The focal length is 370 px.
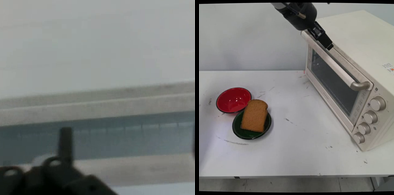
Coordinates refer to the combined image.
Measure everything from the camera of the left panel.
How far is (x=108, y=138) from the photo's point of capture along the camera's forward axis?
0.537 metres

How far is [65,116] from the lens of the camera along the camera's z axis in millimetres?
267

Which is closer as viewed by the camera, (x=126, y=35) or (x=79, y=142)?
(x=126, y=35)

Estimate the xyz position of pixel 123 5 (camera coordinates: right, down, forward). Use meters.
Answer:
(0.018, -0.064, 0.259)

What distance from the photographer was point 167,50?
0.797 feet

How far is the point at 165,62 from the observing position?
0.788 feet

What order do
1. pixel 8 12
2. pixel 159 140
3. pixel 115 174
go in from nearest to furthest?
1. pixel 115 174
2. pixel 8 12
3. pixel 159 140

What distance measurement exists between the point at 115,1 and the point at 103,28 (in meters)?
0.023

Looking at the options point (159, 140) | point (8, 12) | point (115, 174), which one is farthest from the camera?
point (159, 140)

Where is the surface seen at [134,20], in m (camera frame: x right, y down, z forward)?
(0.025, -0.052, 0.254)

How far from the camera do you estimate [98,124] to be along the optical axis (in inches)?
21.48

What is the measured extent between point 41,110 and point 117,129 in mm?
295

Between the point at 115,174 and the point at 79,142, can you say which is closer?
the point at 115,174

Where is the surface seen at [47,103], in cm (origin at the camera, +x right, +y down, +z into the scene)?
(-3.3, 0.4, 24.7)

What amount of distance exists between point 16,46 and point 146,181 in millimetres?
124

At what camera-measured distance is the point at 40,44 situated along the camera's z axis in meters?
0.250

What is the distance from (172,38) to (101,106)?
0.213 feet

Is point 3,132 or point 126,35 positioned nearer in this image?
point 126,35

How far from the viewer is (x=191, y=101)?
0.259m

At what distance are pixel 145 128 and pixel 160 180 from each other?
0.306m

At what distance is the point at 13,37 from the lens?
25.3cm

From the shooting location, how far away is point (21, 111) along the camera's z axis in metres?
0.255

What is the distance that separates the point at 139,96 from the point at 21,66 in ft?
0.267
